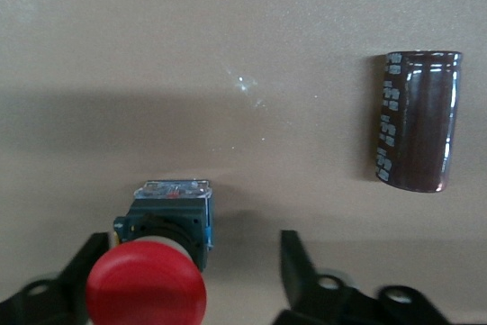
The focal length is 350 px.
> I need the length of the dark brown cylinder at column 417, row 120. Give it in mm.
About 62 millimetres, I think.
